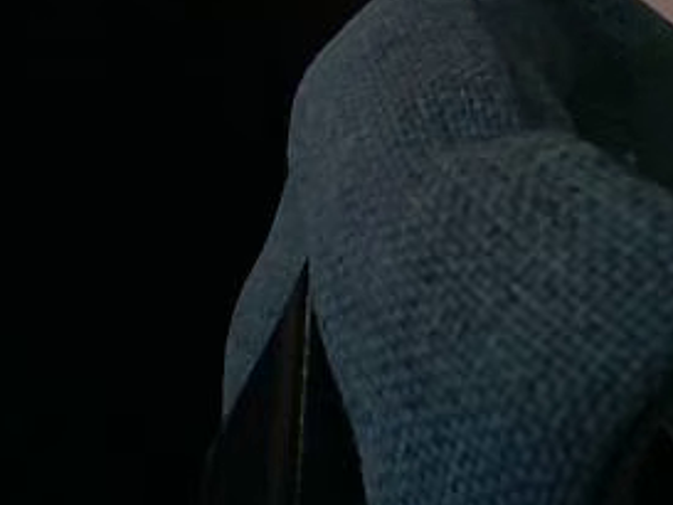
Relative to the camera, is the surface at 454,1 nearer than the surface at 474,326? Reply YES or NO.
NO
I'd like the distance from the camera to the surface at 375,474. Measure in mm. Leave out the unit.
66
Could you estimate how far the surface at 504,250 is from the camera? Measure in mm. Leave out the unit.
63
